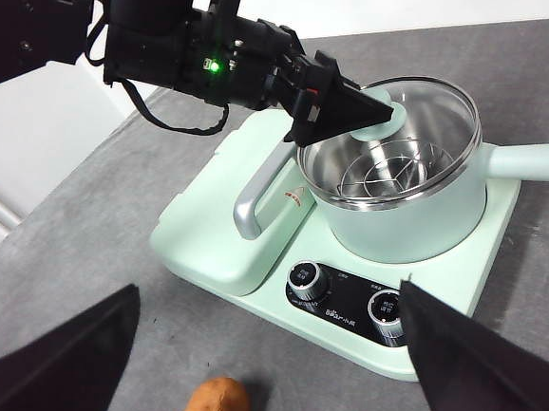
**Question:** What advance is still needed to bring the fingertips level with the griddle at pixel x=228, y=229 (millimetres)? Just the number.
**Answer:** 315

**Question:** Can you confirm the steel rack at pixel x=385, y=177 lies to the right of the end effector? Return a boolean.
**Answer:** True

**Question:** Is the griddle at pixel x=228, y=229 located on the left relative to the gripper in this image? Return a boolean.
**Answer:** True

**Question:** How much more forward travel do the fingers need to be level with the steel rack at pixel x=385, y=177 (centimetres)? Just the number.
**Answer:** 29.1

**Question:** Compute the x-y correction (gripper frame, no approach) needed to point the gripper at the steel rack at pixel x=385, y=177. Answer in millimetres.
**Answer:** right 113, down 65

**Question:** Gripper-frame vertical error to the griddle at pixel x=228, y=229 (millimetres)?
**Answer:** down 131

